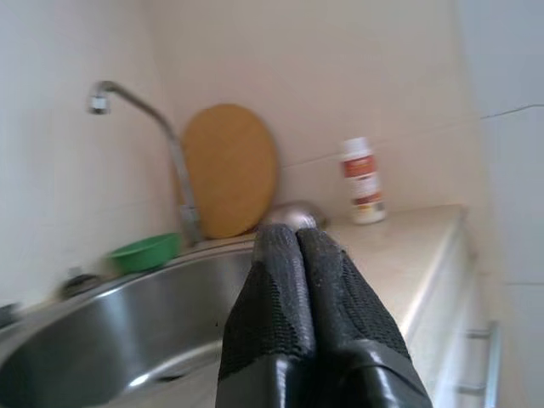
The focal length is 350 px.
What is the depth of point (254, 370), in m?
0.063
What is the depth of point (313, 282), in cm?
6.9
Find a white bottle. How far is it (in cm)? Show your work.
Location: (358, 161)
Opposite edges: (354, 139), (370, 222)
Size in pixels = √((370 − 354)² + (222 − 139)²) = 85 px
Actual size ≈ 13.3 cm
Distance = focal length × actual size / size in pixels = 350 × 13.3 / 85 = 54.8 cm
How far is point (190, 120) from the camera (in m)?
0.801
